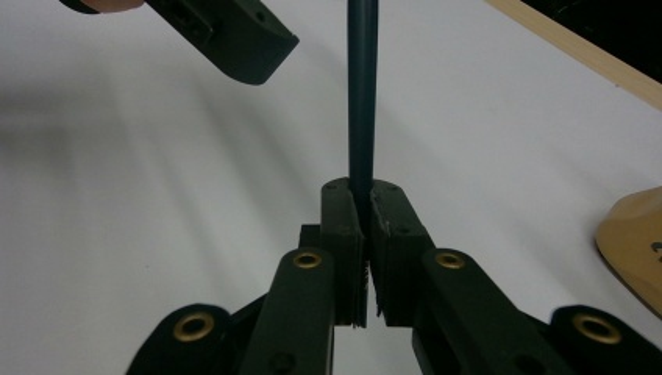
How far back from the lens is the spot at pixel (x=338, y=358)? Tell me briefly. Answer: Its depth is about 15.0 centimeters.
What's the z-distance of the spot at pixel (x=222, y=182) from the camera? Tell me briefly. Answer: That's 20.0 centimeters.
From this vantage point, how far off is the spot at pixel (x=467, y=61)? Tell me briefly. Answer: Roughly 30.6 centimeters from the viewpoint.
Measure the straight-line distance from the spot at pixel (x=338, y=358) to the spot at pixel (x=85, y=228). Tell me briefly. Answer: roughly 14.2 centimeters
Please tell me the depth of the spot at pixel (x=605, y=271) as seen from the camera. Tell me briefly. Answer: Around 19.0 centimeters.
